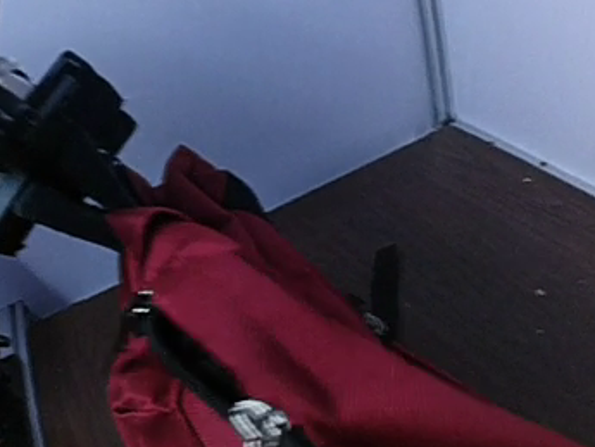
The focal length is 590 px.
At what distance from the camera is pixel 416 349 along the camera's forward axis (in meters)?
0.558

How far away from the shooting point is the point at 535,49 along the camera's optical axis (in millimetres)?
699

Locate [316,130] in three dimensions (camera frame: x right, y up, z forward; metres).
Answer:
(0.028, 0.138, 0.863)

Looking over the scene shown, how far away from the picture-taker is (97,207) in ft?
0.833

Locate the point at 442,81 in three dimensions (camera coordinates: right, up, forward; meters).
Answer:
(0.234, 0.229, 0.910)

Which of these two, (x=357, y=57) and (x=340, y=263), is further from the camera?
(x=357, y=57)

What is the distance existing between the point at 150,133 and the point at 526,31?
515mm

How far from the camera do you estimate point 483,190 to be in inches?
29.25

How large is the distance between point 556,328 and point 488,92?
0.424 meters

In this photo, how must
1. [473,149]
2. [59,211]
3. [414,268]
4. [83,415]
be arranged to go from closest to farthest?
[59,211], [83,415], [414,268], [473,149]

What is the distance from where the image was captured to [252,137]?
0.819 metres

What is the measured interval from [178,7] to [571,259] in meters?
0.561

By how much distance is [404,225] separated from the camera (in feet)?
2.370

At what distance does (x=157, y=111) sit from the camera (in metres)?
0.742

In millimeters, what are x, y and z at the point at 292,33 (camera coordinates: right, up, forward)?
(-9, 261, 780)

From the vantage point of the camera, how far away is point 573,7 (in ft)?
2.000

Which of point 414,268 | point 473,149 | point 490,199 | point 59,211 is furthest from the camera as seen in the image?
point 473,149

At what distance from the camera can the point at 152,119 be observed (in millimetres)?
741

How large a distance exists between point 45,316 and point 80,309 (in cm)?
10.0

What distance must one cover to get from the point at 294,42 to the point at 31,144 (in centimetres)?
59.6

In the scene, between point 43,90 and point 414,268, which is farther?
point 414,268

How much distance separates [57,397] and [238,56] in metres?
0.487

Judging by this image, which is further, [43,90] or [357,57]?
[357,57]
